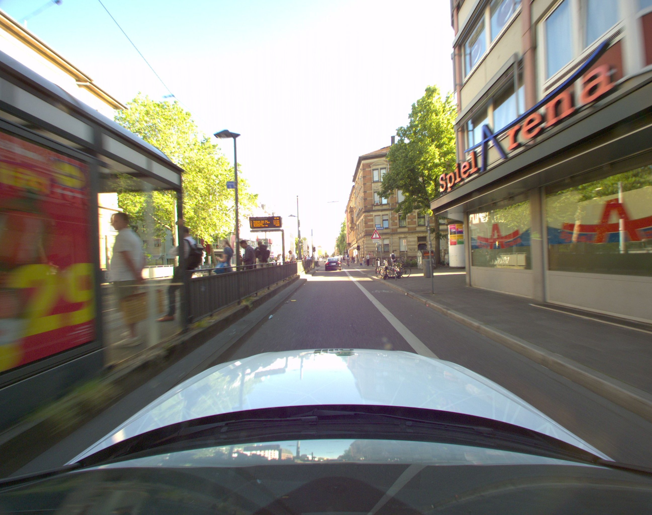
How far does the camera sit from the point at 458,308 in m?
6.27

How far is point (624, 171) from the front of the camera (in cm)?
520

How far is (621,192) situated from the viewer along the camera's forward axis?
4.57m

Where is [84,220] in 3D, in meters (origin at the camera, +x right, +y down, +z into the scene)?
(-2.32, -0.33, 2.30)

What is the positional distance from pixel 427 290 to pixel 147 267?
874 cm

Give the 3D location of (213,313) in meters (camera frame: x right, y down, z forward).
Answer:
(-2.25, 1.10, 4.69)

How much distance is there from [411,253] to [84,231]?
3763 cm

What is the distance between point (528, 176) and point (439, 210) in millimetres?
4463

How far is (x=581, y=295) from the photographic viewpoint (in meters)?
5.37

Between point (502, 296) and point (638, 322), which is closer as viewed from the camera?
point (638, 322)

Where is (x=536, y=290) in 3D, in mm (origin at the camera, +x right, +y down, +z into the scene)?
(5450, 896, 6464)

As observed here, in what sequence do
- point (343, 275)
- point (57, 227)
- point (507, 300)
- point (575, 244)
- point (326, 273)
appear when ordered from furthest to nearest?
point (326, 273) → point (343, 275) → point (507, 300) → point (575, 244) → point (57, 227)

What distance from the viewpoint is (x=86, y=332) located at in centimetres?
227

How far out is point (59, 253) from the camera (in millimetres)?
2093

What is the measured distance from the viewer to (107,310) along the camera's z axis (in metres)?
2.46

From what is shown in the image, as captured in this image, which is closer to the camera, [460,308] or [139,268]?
[139,268]

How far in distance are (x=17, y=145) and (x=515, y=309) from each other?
26.1 feet

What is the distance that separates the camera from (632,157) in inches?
177

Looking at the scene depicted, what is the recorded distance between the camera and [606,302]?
4.88 m

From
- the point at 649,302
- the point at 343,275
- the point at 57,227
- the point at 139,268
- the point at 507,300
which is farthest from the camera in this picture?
the point at 343,275

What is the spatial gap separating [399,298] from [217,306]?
20.1ft

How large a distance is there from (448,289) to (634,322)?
513 cm
